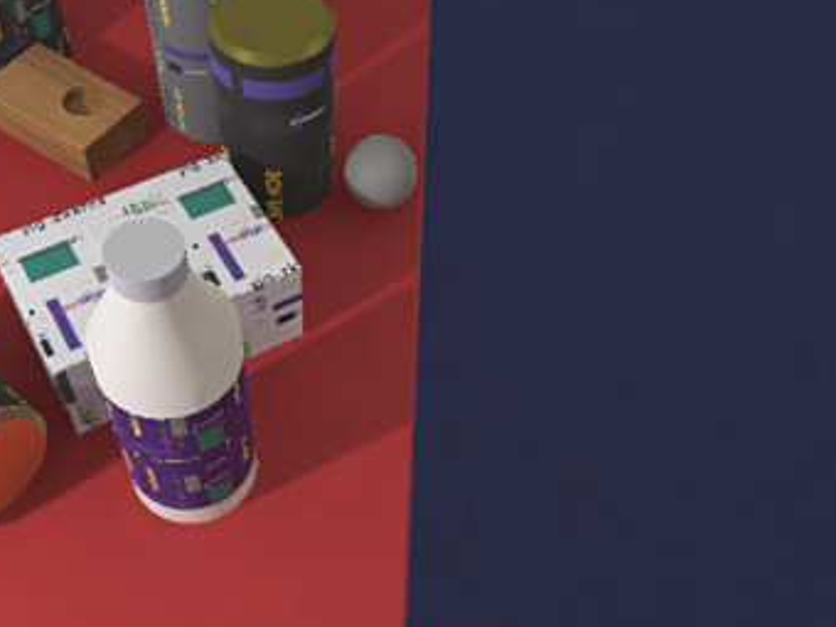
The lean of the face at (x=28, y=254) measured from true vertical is 90°.
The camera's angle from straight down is 36°.
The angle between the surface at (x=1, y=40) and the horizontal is 90°.
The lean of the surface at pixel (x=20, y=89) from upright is 90°.
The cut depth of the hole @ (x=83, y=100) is 8 mm.
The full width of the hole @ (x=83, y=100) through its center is 26 mm.
